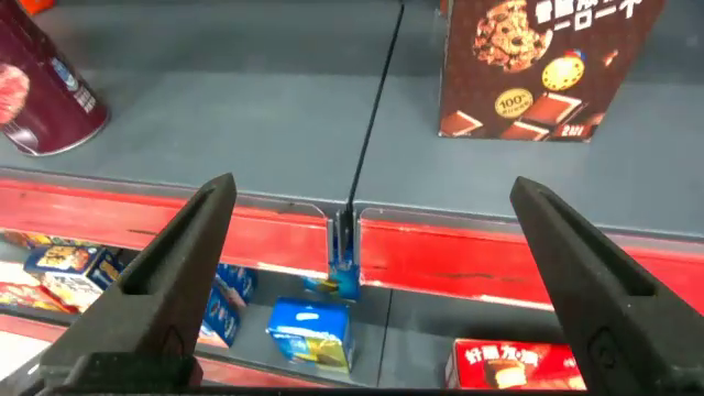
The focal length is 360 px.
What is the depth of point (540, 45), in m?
0.180
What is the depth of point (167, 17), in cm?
41.3
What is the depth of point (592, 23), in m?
0.169
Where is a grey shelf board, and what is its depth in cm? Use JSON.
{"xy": [627, 177], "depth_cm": 19.8}
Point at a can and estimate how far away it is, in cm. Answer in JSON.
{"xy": [55, 113], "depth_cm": 24.8}
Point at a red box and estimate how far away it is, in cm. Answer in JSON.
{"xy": [490, 364], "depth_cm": 41.8}
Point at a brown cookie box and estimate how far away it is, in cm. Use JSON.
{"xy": [512, 100], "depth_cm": 20.4}
